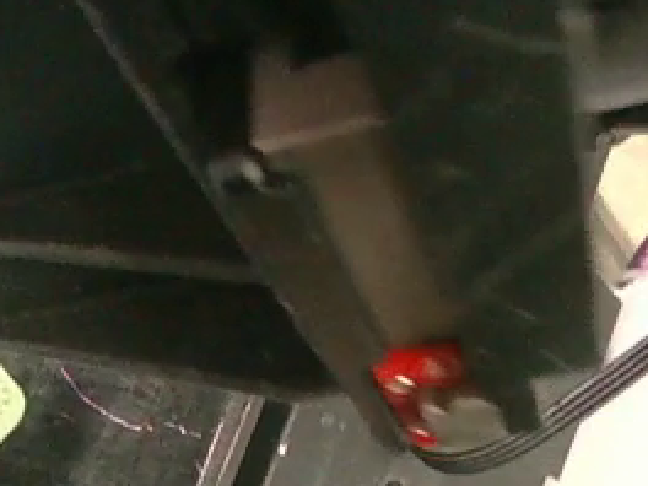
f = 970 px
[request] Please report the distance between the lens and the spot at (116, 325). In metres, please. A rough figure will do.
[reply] 0.11 m
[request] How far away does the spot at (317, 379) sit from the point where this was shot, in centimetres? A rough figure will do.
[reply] 10 cm
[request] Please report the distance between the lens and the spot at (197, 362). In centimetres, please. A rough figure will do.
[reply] 11 cm
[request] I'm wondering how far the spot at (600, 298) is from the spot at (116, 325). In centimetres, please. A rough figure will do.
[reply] 6 cm
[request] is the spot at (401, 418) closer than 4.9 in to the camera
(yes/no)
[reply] yes
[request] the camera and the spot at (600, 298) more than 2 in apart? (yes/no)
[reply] yes
